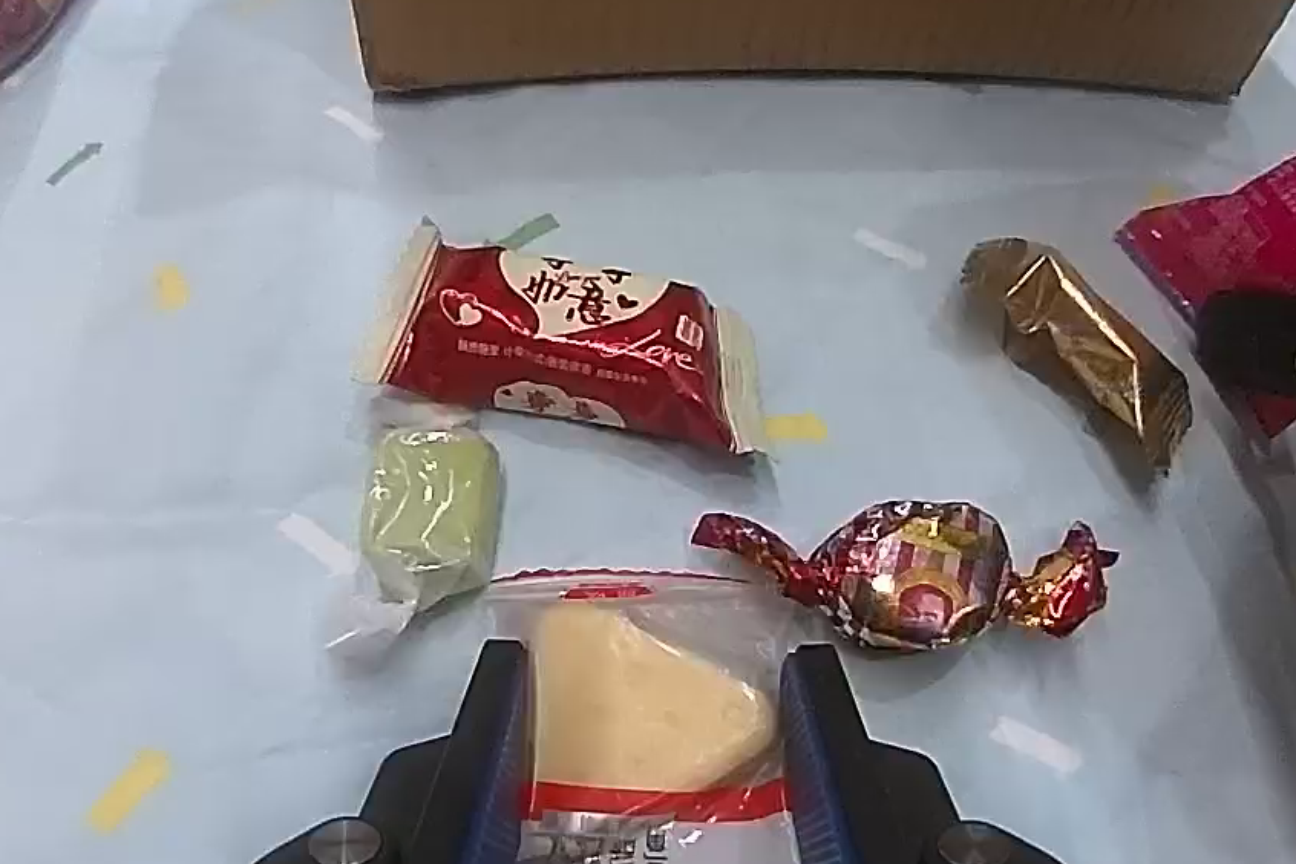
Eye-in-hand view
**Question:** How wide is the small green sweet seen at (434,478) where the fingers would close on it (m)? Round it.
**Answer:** It's about 0.02m across.

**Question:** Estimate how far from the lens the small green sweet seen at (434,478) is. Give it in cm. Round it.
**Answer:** That's 14cm.

